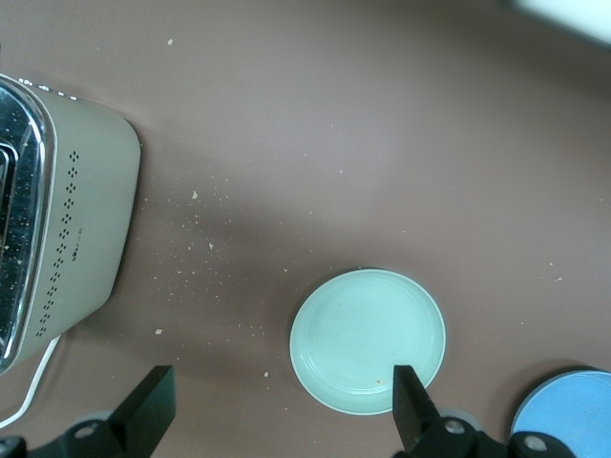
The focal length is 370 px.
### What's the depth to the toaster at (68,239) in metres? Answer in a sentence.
In camera coordinates, the toaster at (68,239) has a depth of 0.32 m.

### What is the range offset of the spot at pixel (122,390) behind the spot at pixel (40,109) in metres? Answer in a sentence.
From the viewpoint, the spot at pixel (122,390) is farther than the spot at pixel (40,109) by approximately 0.23 m.

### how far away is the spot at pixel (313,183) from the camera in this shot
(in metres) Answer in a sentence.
Relative to the camera, the spot at pixel (313,183) sits at a depth of 0.46 m.

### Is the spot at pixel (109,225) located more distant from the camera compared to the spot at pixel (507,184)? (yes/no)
no

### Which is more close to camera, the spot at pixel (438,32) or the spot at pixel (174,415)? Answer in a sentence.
Between the spot at pixel (438,32) and the spot at pixel (174,415), the one that comes first in depth is the spot at pixel (174,415).

